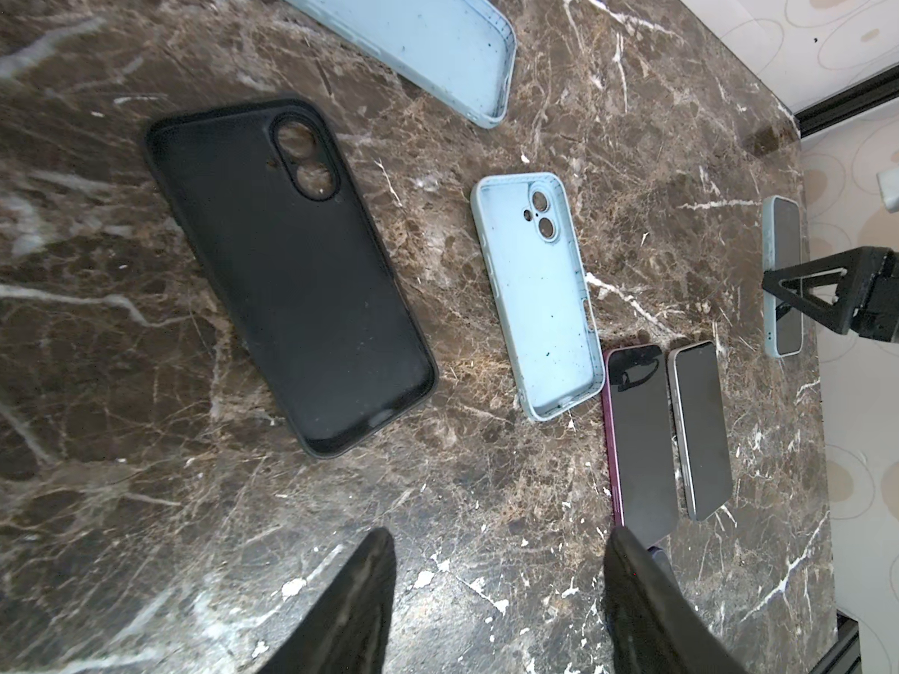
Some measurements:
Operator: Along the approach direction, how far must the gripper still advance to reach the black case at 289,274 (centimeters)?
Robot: 10.9 centimeters
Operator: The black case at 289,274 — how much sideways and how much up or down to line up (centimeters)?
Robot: left: 9.4 centimeters, up: 3.3 centimeters
